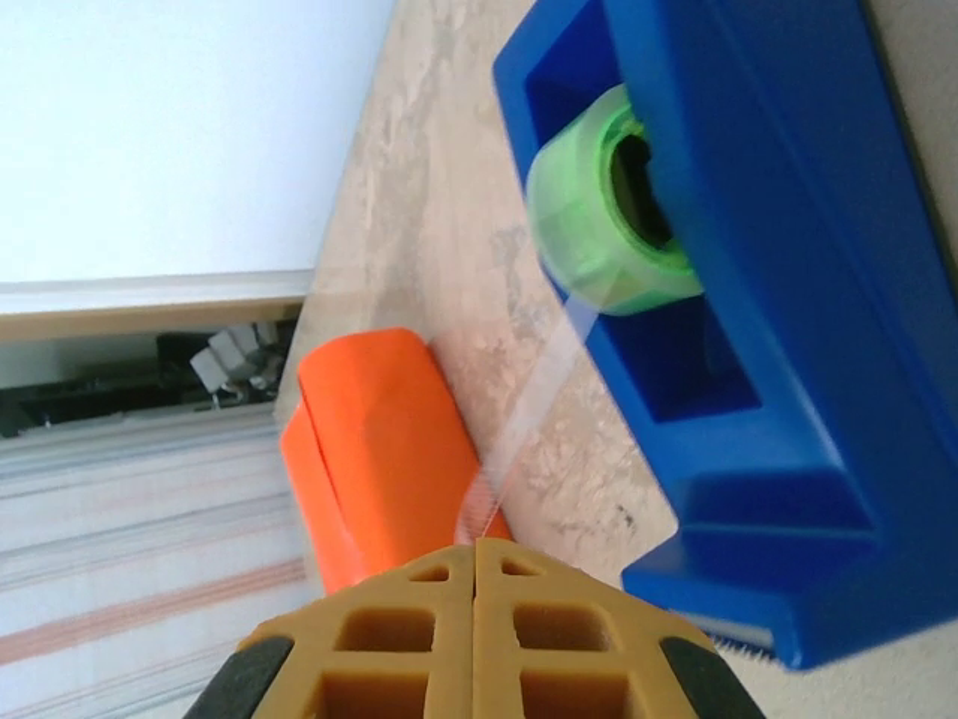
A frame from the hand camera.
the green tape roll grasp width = 2.4 cm
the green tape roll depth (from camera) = 11.1 cm
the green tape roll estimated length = 4.0 cm
